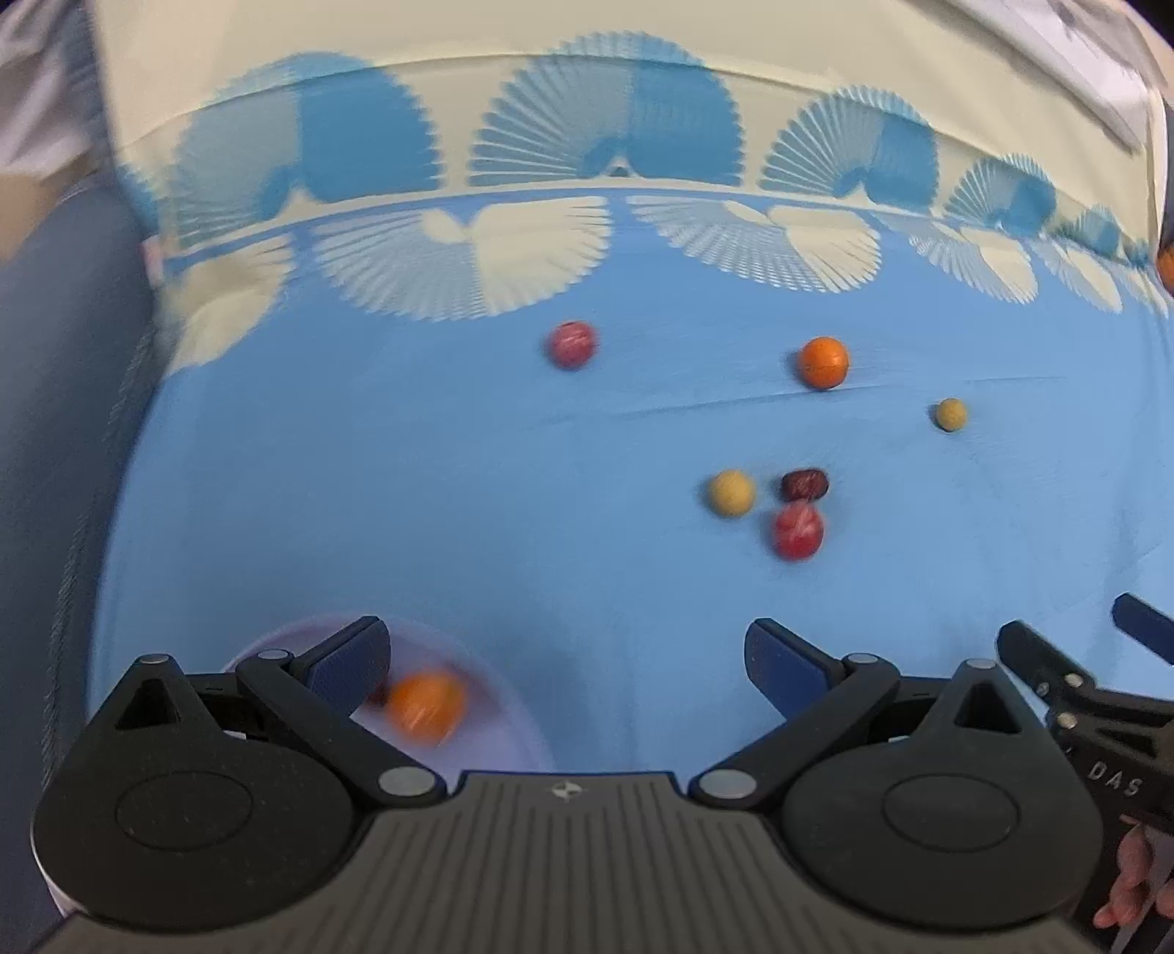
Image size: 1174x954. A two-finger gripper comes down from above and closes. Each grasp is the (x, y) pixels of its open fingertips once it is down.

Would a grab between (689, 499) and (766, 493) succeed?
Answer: Yes

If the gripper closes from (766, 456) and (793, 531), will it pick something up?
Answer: No

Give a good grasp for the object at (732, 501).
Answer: [[719, 460], [739, 537]]

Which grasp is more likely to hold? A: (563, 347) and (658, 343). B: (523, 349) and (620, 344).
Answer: B

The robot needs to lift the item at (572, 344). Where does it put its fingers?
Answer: [[541, 346], [603, 355]]

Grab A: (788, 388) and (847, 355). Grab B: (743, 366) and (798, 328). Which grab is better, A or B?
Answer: A

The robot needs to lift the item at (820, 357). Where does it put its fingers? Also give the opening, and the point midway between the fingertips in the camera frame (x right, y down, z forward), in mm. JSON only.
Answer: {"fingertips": [[775, 367], [856, 364]], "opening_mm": 73, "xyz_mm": [179, -91, 362]}

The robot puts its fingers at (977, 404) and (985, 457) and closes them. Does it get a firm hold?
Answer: No

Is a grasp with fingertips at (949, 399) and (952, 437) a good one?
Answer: Yes

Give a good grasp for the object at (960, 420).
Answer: [[944, 390], [952, 443]]

